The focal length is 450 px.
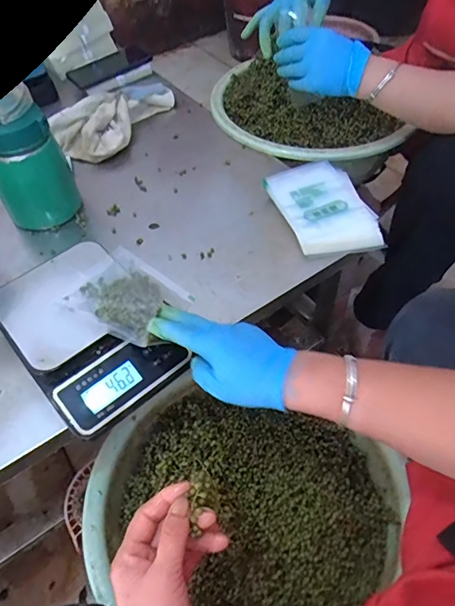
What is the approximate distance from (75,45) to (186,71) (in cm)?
103.7

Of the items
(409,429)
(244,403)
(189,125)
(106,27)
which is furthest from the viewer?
(106,27)

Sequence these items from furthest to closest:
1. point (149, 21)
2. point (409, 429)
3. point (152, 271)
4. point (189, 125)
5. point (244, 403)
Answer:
point (149, 21) > point (189, 125) > point (152, 271) > point (244, 403) > point (409, 429)

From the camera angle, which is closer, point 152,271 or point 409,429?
point 409,429

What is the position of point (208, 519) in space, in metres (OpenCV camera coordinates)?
(-0.015, 0.170, 0.353)

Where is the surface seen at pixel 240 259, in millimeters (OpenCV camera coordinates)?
(18, -58, 603)

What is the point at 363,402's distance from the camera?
1.211 ft

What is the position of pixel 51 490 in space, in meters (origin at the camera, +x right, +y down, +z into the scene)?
(-0.335, 0.357, 0.858)

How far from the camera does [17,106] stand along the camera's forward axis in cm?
56.8

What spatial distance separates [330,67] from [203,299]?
0.367 m

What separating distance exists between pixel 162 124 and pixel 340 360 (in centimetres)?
60.8

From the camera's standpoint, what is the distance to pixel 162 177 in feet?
2.363

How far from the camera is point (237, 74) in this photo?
0.867 m

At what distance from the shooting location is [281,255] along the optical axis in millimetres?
600

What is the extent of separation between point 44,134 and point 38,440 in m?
0.381

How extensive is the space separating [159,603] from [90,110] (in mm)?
744

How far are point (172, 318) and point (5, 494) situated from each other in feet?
2.152

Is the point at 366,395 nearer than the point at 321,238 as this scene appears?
Yes

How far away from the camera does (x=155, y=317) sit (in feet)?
1.458

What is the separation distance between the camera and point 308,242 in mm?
594

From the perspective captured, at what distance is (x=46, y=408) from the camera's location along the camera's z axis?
475 mm

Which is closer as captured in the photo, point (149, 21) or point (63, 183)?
point (63, 183)

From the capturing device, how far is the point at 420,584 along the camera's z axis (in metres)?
0.389
